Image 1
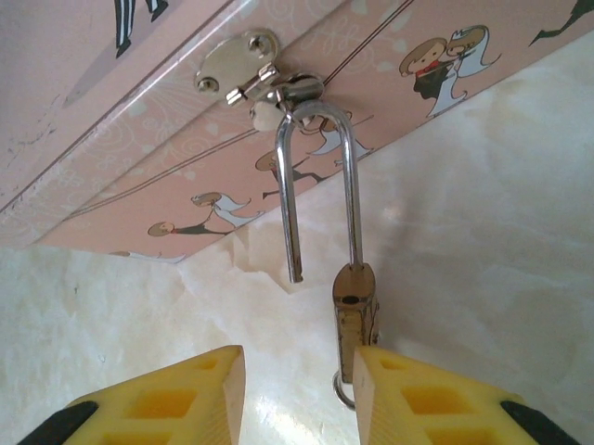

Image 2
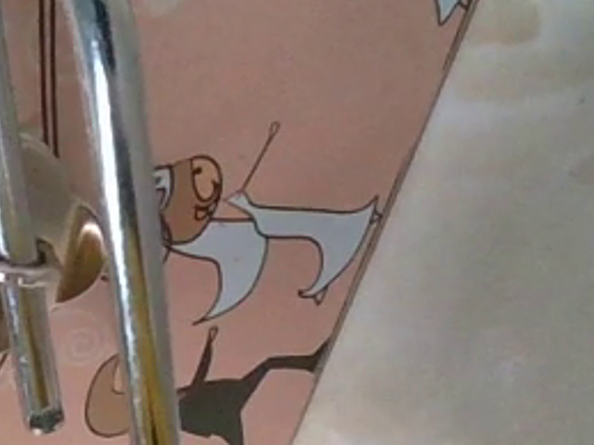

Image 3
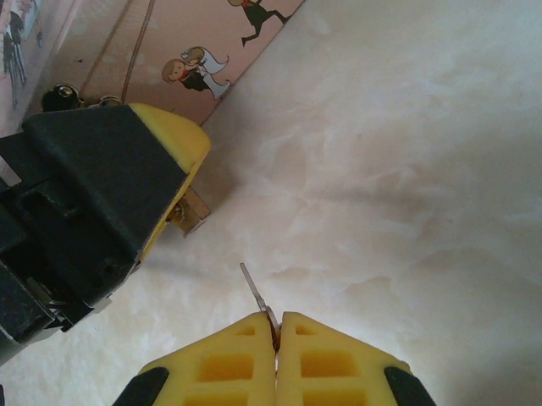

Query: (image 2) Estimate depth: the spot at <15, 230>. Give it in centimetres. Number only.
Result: 8.9
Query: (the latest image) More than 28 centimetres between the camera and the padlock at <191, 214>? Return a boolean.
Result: False
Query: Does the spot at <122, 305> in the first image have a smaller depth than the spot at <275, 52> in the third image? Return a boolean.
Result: False
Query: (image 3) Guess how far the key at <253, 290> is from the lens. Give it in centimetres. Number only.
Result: 16.1
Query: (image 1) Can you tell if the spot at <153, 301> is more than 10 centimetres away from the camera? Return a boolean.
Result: True
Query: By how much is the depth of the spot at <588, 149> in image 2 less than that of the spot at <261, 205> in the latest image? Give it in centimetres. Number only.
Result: 6.8
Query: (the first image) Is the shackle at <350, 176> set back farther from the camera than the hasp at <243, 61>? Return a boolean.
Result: True
